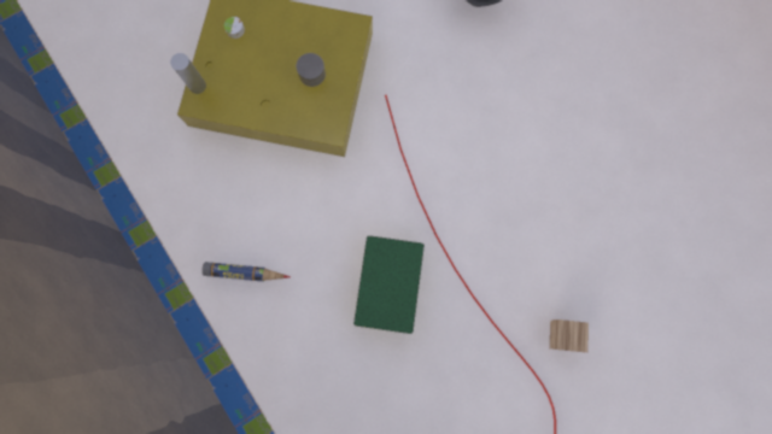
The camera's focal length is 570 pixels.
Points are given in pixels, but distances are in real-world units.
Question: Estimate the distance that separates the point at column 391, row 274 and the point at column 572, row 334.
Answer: approximately 9.0 inches

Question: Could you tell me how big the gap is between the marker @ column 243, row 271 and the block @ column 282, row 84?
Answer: approximately 6.4 inches

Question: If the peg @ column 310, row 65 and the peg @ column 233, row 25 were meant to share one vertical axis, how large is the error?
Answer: approximately 4.7 inches

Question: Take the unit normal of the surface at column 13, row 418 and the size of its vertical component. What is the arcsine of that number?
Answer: approximately 0 deg

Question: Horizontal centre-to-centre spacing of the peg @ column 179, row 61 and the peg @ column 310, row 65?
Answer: approximately 5.8 inches

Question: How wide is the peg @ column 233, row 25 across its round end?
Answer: approximately 0.9 inches

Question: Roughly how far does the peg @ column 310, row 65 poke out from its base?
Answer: approximately 0.9 inches

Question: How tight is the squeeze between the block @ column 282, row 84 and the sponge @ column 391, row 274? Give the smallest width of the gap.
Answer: approximately 4.5 inches

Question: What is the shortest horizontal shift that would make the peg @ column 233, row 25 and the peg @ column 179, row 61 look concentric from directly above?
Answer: approximately 3.5 inches

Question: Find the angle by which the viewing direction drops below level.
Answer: approximately 79 deg

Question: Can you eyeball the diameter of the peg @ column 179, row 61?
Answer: approximately 0.8 inches

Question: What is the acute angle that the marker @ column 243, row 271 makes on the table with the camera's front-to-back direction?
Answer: approximately 88 deg

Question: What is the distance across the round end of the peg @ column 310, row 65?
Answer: approximately 1.4 inches

